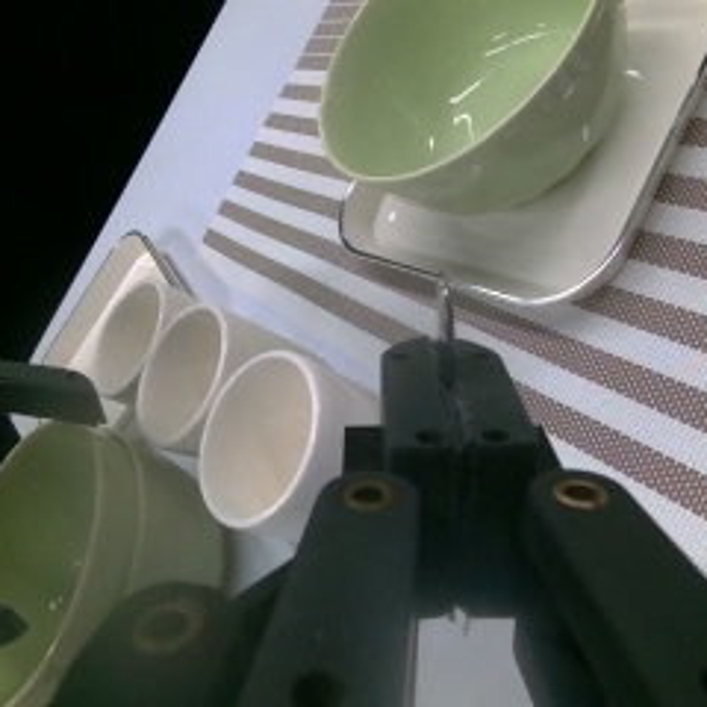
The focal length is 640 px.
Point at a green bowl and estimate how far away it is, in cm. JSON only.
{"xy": [469, 107], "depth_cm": 28.5}
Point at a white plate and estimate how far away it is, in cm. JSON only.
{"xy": [534, 254], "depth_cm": 24.8}
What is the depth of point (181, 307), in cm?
30.5
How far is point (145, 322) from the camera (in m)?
0.322
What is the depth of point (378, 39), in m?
0.273
